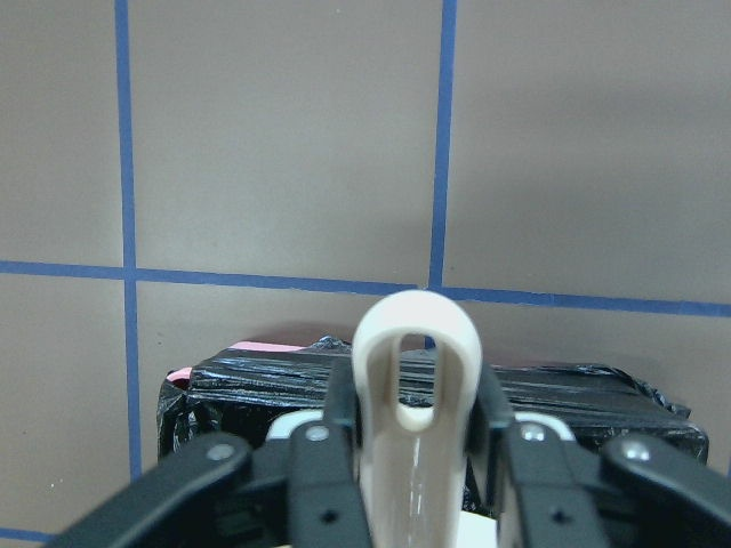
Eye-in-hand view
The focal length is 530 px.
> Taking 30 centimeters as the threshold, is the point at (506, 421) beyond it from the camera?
No.
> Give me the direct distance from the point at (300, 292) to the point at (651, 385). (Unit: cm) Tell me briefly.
Close to 27.0 centimeters.
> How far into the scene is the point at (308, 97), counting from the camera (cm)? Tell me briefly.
Approximately 37.4 centimeters.
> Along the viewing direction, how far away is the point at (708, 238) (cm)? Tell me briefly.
Somewhere near 36.7 centimeters.
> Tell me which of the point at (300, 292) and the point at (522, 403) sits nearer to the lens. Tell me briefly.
The point at (522, 403), I think.
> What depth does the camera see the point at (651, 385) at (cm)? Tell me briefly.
Close to 39.1 centimeters.
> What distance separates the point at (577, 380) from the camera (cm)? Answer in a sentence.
I'd estimate 37.2 centimeters.
